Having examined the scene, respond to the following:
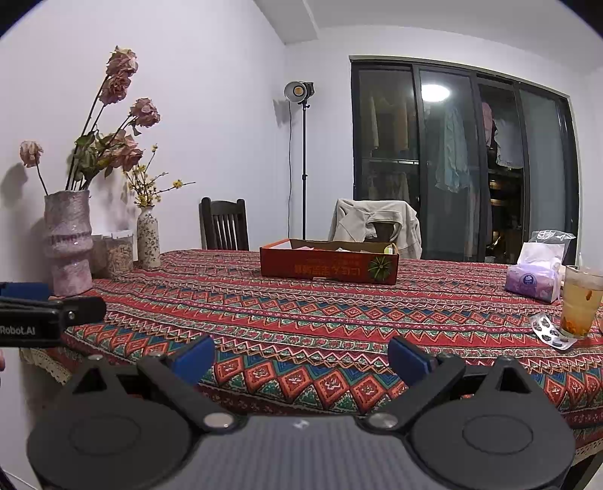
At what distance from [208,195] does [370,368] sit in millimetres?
1177

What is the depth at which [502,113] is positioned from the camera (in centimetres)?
203.5

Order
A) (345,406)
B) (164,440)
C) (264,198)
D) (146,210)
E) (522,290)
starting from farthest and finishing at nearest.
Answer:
(264,198), (146,210), (522,290), (345,406), (164,440)

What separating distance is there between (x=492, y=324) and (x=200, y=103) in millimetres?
1358

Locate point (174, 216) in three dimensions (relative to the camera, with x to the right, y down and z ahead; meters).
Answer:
(-0.512, -0.224, 1.020)

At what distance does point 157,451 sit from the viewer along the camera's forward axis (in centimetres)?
4.1

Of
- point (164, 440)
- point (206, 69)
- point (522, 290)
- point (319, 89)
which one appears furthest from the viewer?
point (319, 89)

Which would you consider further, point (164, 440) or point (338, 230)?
point (338, 230)

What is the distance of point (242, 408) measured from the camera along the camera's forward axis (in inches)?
9.72

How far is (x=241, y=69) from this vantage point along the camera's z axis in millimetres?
1358

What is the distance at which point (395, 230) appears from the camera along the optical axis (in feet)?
4.878

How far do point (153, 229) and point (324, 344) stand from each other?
654mm

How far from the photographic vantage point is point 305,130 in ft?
6.564

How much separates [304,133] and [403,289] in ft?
6.065

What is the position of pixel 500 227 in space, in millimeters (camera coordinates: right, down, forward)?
(2695, -607, 3090)

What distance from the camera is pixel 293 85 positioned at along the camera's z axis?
1.779 metres

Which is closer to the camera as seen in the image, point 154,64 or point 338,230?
point 154,64

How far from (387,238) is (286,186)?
0.958 meters

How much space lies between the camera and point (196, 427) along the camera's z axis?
0.053 m

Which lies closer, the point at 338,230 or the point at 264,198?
the point at 338,230

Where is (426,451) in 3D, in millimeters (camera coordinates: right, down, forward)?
(24, 35, 43)

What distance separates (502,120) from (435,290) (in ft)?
9.950

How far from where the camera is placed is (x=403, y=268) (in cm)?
75.5
